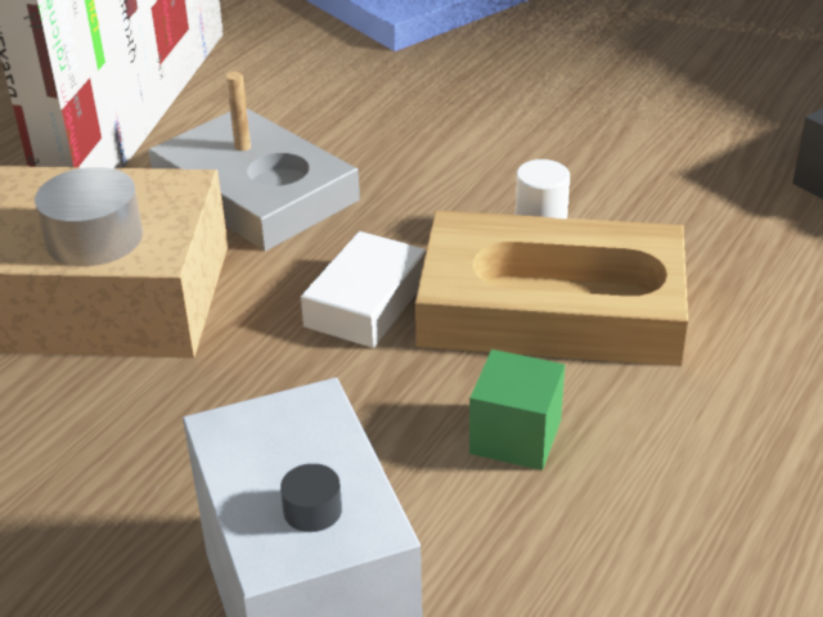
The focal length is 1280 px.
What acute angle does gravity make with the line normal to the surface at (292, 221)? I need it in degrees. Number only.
90
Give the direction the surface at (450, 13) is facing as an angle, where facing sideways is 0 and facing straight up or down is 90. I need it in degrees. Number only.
1
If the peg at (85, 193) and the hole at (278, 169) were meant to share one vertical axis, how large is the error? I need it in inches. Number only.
4.3
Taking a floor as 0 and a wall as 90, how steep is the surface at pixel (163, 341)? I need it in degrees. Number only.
90
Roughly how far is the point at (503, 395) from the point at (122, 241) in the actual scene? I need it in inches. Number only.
6.5
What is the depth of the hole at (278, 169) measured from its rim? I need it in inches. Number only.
0.3
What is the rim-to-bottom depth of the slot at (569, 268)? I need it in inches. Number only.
0.7
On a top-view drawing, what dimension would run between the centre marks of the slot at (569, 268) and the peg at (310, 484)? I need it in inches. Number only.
7.6
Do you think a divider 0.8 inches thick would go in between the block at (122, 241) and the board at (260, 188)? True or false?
False
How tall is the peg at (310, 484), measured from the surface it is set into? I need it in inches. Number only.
0.4
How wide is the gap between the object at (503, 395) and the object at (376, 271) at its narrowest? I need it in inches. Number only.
2.3
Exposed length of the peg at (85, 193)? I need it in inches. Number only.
0.9
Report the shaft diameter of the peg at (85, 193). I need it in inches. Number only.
1.5
